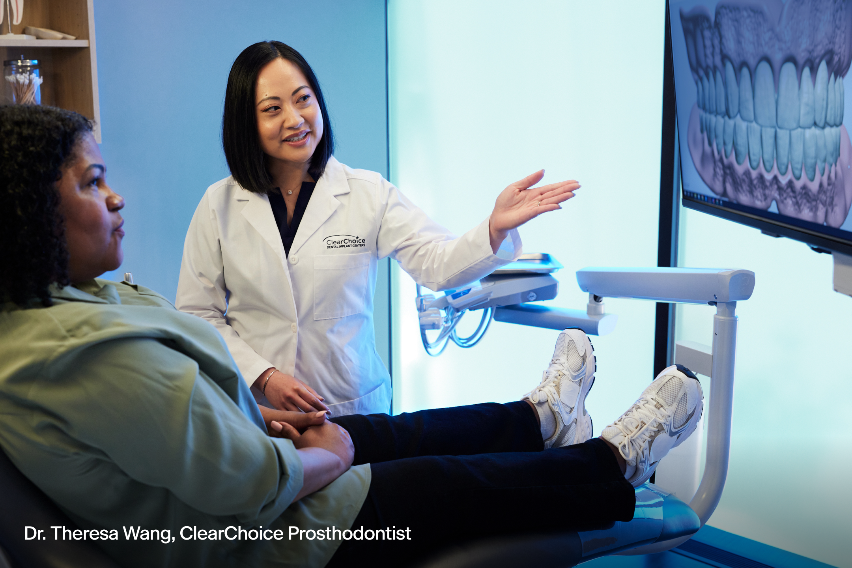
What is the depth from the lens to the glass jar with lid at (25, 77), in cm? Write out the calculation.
Edges: (21, 55), (21, 104)
True size parallel to the image plane ≈ 13.5 cm
Size in pixels = 104 − 55 = 49 px
Focal length ≈ 680 px
Distance = focal length × true size / size in pixels = 680 × 13.5 / 49 = 187.3 cm
